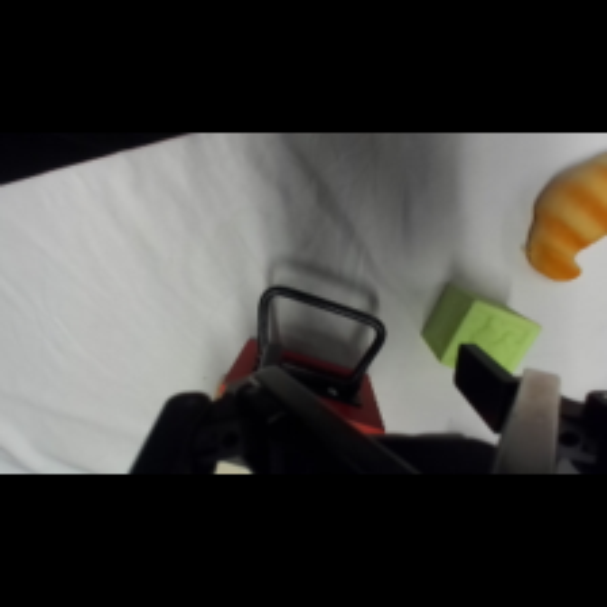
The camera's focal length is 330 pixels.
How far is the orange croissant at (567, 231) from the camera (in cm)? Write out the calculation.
Physical size: about 8.3 cm
Edge pixels: (567, 172), (567, 280)
Size in the image = 280 - 172 = 108 px
Distance from the camera = focal length * physical size / size in the image = 330 * 8.3 / 108 = 25.4 cm
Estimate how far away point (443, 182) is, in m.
0.263
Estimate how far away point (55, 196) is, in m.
0.287
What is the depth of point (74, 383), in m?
0.340
